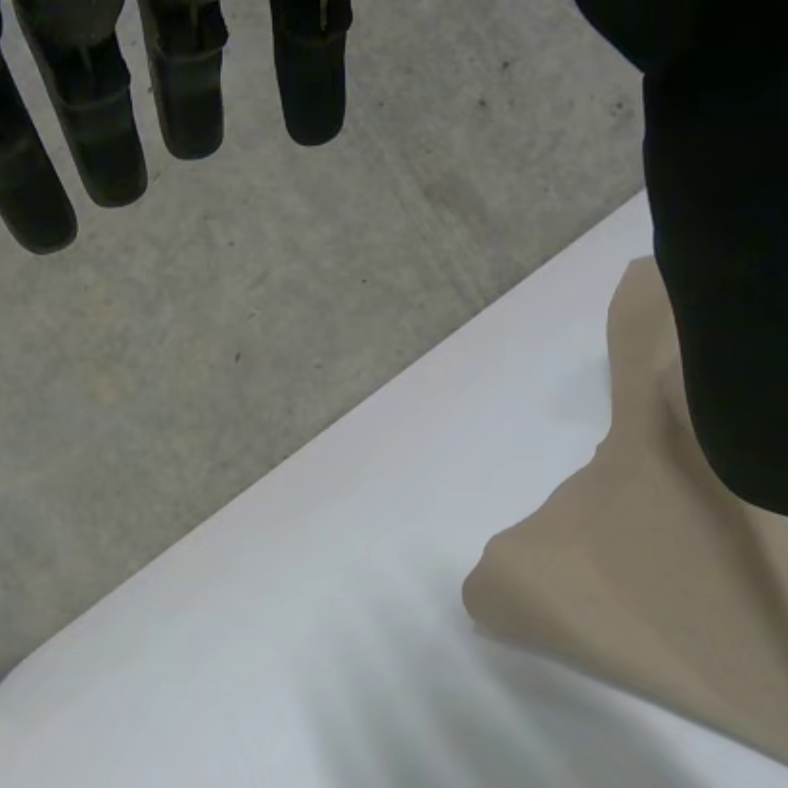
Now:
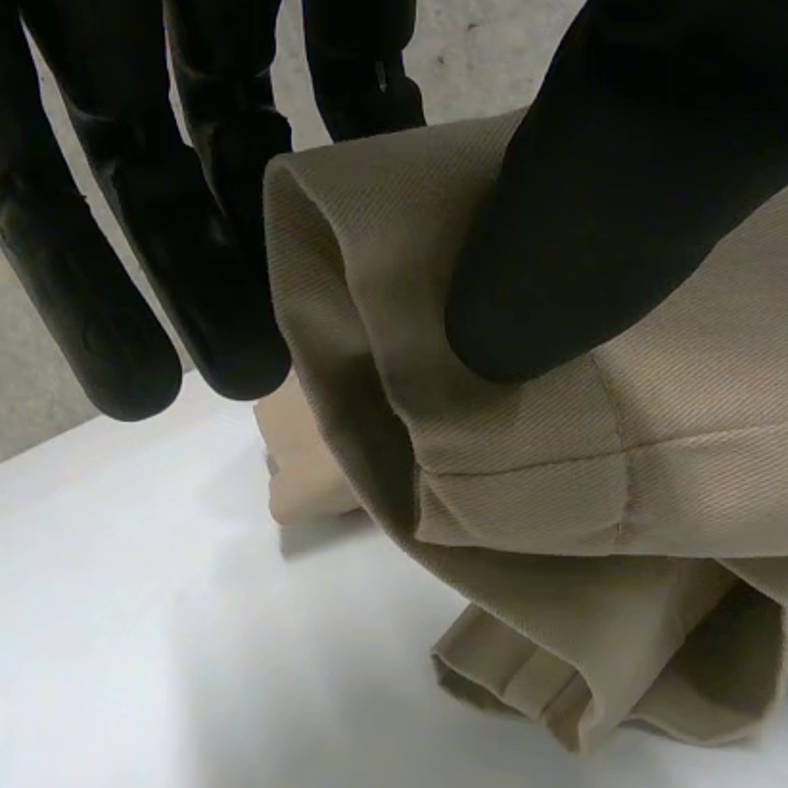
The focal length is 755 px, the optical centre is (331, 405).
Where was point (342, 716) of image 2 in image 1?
[635, 786]
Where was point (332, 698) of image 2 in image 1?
[617, 770]
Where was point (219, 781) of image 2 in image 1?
out of view
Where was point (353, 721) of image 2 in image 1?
out of view
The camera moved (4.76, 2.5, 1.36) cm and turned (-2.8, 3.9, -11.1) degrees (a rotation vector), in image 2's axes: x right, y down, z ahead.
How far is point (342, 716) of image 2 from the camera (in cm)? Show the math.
In image 1: (635, 786)
Lens distortion: small
Corrected for the turn = (635, 786) rotated by (2.8, -3.9, 11.1) degrees = (499, 777)
Parallax in x = 499 − 342 = 157 px
Pixels from centre = 499 − 331 = 168 px
Depth = (focal length × move right − pixels from centre × move ahead) ÷ parallax = (755 × 4.76 − 168 × 1.36) ÷ 157 = (3593.8 − 228.48) ÷ 157 = 3365.32 ÷ 157 = 21.4 cm
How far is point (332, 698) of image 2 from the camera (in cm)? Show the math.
In image 1: (617, 770)
Lens distortion: small
Corrected for the turn = (617, 770) rotated by (2.8, -3.9, 11.1) degrees = (486, 760)
Parallax in x = 486 − 332 = 154 px
Pixels from centre = 486 − 331 = 155 px
Depth = (focal length × move right − pixels from centre × move ahead) ÷ parallax = (755 × 4.76 − 155 × 1.36) ÷ 154 = (3593.8 − 210.8) ÷ 154 = 3383 ÷ 154 = 22.0 cm
